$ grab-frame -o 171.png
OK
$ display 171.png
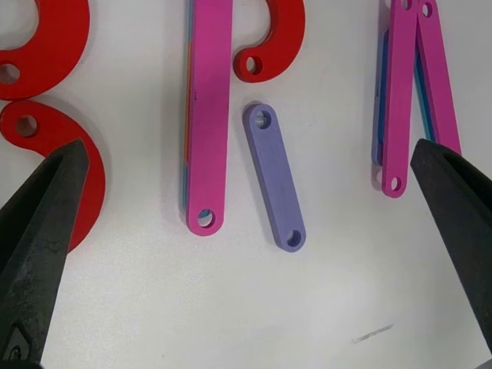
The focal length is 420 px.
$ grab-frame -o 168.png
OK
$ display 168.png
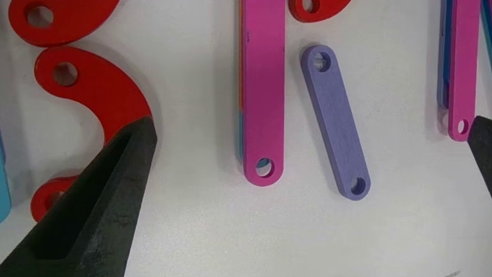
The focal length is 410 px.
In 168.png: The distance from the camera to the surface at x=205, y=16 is 18.6 cm.
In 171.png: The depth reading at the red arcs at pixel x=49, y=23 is 16.6 cm.
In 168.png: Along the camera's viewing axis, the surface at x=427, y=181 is 24.8 cm out.
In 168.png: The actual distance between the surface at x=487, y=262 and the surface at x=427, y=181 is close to 9.3 cm.
